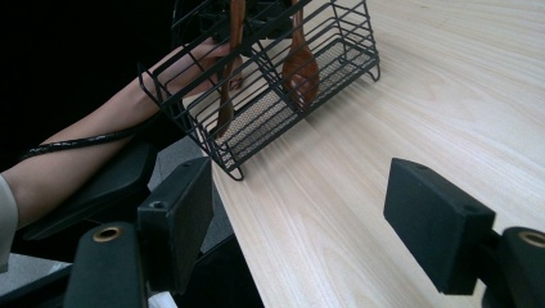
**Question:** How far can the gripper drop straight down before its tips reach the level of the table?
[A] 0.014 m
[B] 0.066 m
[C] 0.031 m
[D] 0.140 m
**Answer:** D

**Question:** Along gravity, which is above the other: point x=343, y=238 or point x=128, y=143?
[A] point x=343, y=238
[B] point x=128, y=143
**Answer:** B

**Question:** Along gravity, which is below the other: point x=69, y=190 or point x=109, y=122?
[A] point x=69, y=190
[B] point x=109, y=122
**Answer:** A

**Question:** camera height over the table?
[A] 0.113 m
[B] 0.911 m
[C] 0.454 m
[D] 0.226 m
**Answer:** D

